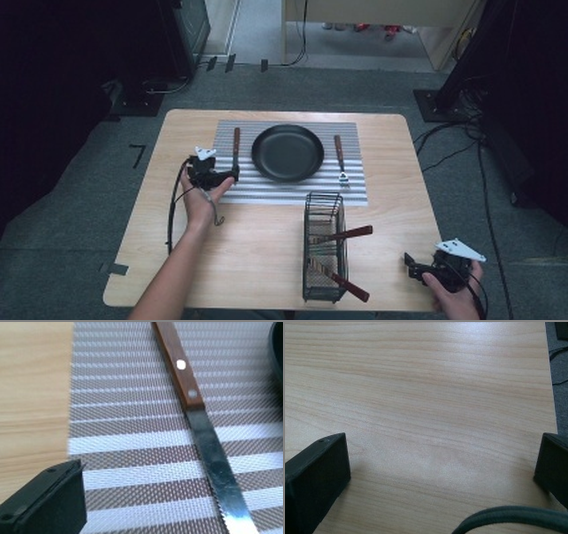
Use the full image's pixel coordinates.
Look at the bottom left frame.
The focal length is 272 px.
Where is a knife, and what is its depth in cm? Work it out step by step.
Pixel: (207, 444)
Opposite edges: (201, 460), (223, 451)
Apparent span = √((223 − 201)² + (460 − 451)²) = 24 px
True span ≈ 1.4 cm
Depth = focal length × true span ÷ apparent span = 272 × 1.4 ÷ 24 = 15.9 cm
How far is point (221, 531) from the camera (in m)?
0.132
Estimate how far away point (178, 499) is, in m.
0.139
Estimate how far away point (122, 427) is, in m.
0.161
